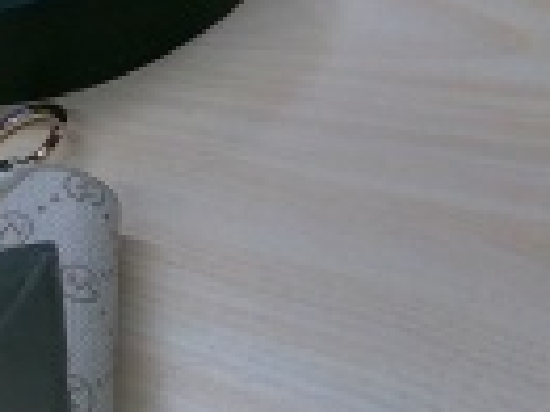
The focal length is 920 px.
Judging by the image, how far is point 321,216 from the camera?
19.8 cm

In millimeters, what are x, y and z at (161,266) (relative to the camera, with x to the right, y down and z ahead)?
(-24, 13, 199)

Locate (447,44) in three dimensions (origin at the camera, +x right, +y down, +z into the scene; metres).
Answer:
(0.042, -0.039, 0.221)

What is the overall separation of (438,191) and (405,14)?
0.057 metres

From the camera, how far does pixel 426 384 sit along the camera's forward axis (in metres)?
0.168

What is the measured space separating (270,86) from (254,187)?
3.2cm

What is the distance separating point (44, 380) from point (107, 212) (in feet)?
0.320

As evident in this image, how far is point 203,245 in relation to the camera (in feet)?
0.658

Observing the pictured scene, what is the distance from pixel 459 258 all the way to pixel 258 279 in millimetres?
42

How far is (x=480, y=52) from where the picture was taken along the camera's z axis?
0.216 meters

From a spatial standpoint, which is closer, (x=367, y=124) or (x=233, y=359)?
(x=233, y=359)

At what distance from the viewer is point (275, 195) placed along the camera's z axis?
205 mm

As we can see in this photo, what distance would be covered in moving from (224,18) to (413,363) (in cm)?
11.5

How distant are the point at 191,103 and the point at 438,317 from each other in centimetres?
8.8

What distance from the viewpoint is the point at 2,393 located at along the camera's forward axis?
0.275 feet

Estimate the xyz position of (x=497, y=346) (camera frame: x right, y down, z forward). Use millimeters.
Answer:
(42, 27, 169)

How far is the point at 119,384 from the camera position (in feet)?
0.602

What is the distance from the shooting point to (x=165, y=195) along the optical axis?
0.696 feet

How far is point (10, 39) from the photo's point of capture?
0.227m
